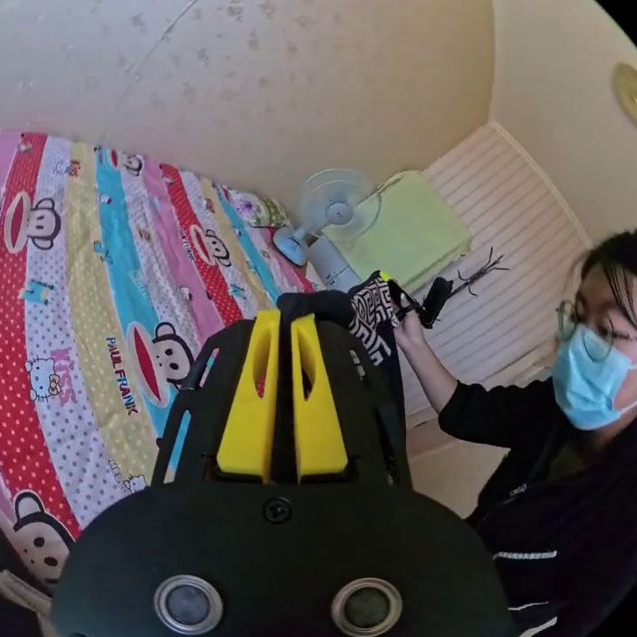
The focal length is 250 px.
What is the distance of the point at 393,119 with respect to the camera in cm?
163.9

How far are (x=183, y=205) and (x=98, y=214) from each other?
18.54 inches

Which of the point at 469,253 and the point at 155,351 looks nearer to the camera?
the point at 155,351

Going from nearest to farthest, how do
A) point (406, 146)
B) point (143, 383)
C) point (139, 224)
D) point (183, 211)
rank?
point (143, 383) < point (139, 224) < point (183, 211) < point (406, 146)

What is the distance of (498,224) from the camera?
2410 mm

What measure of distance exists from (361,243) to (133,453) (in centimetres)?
265.5

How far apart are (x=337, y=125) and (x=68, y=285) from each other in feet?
6.067

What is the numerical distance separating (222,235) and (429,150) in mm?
2592

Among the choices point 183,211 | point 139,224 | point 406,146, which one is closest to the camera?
point 139,224

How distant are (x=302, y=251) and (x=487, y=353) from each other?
8.363ft

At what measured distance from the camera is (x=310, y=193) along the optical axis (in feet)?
4.676

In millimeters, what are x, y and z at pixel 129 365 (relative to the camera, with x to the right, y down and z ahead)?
(-457, 115, 487)

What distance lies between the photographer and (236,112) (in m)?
1.012

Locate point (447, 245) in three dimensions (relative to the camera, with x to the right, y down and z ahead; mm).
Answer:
(1351, -744, 2346)

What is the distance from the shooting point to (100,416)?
1.216ft

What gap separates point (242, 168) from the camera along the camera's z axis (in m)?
1.383

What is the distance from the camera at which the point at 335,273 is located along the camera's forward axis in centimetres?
278.9

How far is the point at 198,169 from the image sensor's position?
1185 mm

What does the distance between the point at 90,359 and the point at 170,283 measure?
406 millimetres

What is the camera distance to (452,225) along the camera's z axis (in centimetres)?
234.5

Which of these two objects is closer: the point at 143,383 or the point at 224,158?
the point at 143,383

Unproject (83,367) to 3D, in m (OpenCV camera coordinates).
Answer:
(-0.512, 0.111, 0.384)

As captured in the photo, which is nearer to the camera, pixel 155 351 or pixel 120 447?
pixel 120 447
